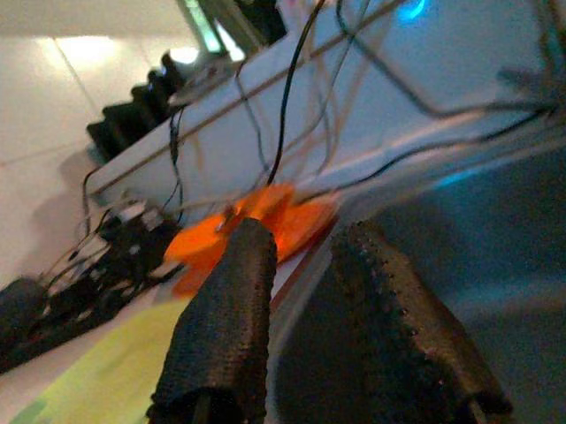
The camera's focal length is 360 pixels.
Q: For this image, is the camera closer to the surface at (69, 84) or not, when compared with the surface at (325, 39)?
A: no
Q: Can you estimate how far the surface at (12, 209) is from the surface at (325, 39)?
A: 29.2 inches
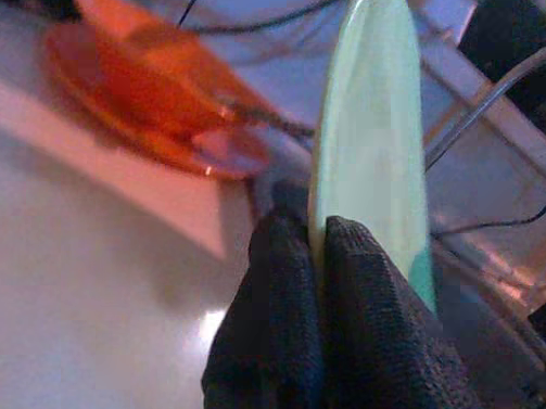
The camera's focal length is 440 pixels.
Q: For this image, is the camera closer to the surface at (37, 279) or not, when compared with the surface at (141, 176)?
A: yes
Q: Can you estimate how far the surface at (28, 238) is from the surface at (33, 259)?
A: 0.5 inches
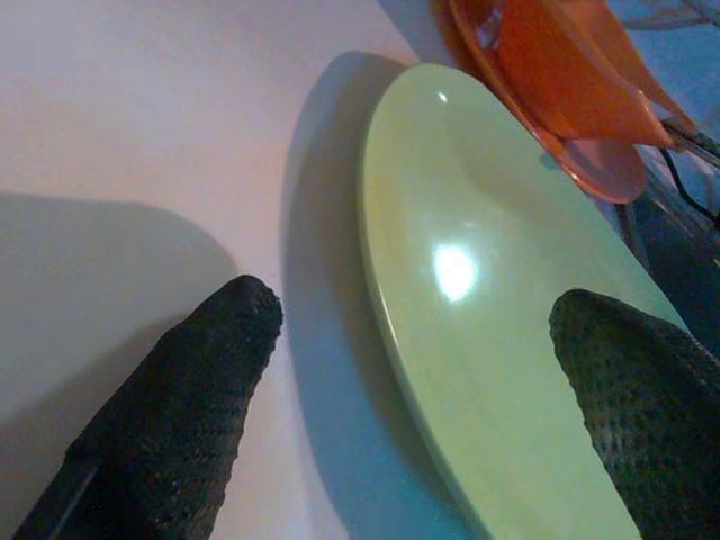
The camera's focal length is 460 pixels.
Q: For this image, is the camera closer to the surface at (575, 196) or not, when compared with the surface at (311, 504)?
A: no
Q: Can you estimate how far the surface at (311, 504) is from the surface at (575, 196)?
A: 9.0 inches
